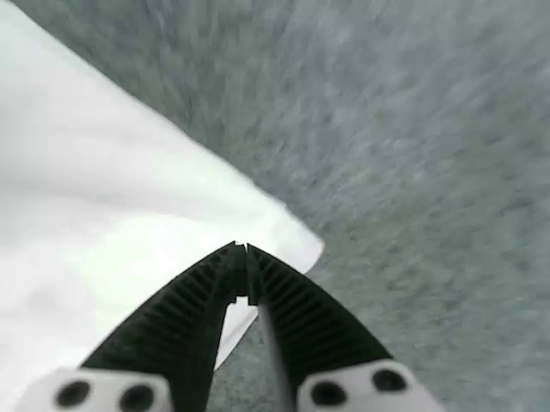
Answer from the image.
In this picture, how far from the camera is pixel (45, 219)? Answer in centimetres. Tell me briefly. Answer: Estimated at 15.1 centimetres.
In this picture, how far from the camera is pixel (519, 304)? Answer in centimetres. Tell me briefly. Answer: Estimated at 18.6 centimetres.
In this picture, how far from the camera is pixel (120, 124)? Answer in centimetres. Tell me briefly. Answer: Estimated at 14.5 centimetres.
